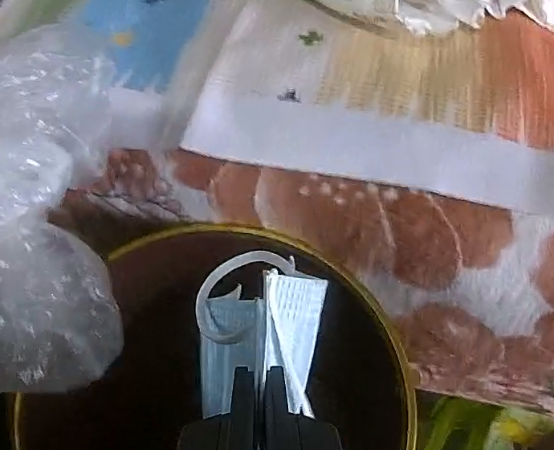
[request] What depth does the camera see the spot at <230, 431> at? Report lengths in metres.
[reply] about 0.089 m
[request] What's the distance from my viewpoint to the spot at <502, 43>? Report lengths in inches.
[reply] about 11.5 in
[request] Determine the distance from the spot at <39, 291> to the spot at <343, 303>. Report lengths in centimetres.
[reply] about 19.9 cm
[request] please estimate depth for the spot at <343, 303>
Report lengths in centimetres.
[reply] about 29.4 cm
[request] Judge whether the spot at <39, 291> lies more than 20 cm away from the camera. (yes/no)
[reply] no
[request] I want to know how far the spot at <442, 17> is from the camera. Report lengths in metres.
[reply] about 0.282 m
